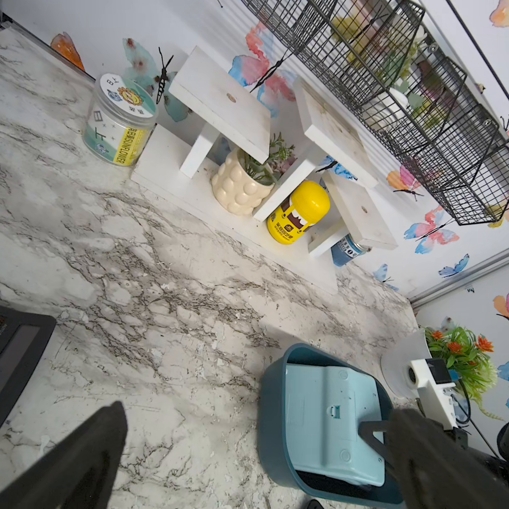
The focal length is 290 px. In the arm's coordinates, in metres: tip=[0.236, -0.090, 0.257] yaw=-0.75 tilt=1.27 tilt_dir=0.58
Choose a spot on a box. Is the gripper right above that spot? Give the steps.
Box: at (269, 418)
Where the gripper would land: (78, 484)
Error right in the image ≈ 0.188 m
Error up in the image ≈ 0.068 m
Image right, in the arm's axes = (cos(yaw), sin(yaw)) = (cos(-0.75), sin(-0.75)) = (0.732, -0.682)
Image up, in the arm's axes = (-sin(yaw), cos(yaw)) = (0.682, 0.732)
Move = error right × image right + error up × image up = 0.188 × (0.732, -0.682) + 0.068 × (0.682, 0.732) = (0.184, -0.078) m
Target = tip + move = (0.236, -0.090) + (0.184, -0.078) = (0.420, -0.168) m
Distance to move = √(0.184² + (-0.078)²) = 0.200 m
Lined up (within 0.02 m)? 0.200 ≥ 0.02, so no
